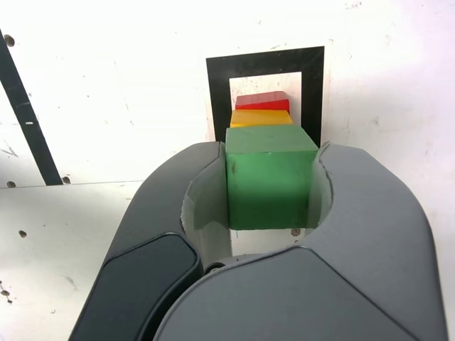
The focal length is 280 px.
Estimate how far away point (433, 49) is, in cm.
22.0
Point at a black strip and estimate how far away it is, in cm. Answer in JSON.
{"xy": [45, 166], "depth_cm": 28.7}
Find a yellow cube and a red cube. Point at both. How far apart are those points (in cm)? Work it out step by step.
Yellow cube: pixel (242, 117), depth: about 18.6 cm
Red cube: pixel (275, 99), depth: about 21.1 cm
Offset across the image: about 3.2 cm
Depth offset = 21.1 - 18.6 = 2.5 cm
Total distance = sqrt(offset across the image^2 + depth offset^2) = sqrt(3.2^2 + 2.5^2) = 4.1 cm
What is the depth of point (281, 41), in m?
0.22
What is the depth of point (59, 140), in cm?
27.3
